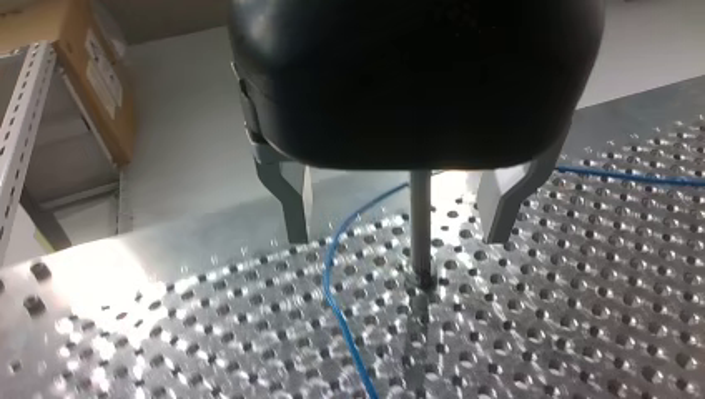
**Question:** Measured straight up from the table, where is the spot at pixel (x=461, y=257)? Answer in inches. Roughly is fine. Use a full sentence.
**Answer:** The spot at pixel (x=461, y=257) is 0 in above the table.

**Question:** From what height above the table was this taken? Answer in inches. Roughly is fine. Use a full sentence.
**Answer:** The camera is 10 in above the table.

